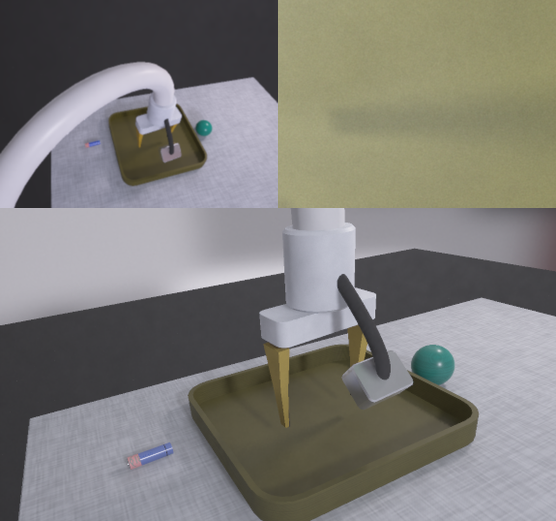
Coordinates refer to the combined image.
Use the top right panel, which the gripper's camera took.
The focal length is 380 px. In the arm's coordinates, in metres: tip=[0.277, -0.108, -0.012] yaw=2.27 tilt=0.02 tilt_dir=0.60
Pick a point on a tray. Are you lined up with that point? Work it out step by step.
Tray: pixel (432, 129)
Spot straight below the gripper: (435, 121)
Offset right in the image ≈ -0.001 m
Offset up in the image ≈ -0.003 m
Image right, in the arm's axes = (cos(yaw), sin(yaw)) = (cos(2.27), sin(2.27)) = (-0.644, 0.765)
Image up, in the arm's axes = (-sin(yaw), cos(yaw)) = (-0.765, -0.644)
Move = offset right · image right + offset up · image up = -0.001 · (-0.644, 0.765) + (-0.003) · (-0.765, -0.644) = (0.003, 0.001) m
Target = tip + move = (0.277, -0.108) + (0.003, 0.001) = (0.280, -0.107) m
Length of the move = √(0.003² + 0.001²) = 0.003 m
Lined up (within 0.02 m)? 0.003 < 0.02, so yes
